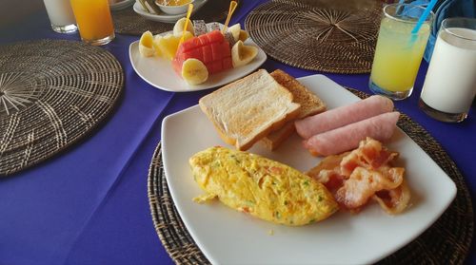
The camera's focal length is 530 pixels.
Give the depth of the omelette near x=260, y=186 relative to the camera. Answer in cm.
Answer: I'd say 53.8 cm.
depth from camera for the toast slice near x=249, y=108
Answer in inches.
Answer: About 25.8 in.
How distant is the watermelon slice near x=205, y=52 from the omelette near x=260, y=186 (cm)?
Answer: Somewhere around 26.0 cm.
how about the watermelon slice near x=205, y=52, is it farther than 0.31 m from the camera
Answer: Yes
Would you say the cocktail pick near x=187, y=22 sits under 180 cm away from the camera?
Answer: Yes
